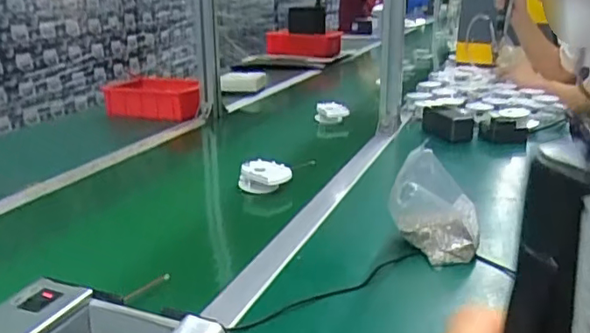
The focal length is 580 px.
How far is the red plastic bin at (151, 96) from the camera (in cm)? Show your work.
Endpoints: (103, 95), (200, 100)
Actual span ~ 26.6 cm
Span in pixels = sqrt((200 - 103)**2 + (100 - 95)**2) = 97 px
Depth = focal length * actual span / span in pixels = 580 * 26.6 / 97 = 159.1 cm
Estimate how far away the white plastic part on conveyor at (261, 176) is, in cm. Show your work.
Endpoints: (239, 176), (292, 176)
Actual span ~ 9.0 cm
Span in pixels = 292 - 239 = 53 px
Depth = focal length * actual span / span in pixels = 580 * 9.0 / 53 = 98.5 cm
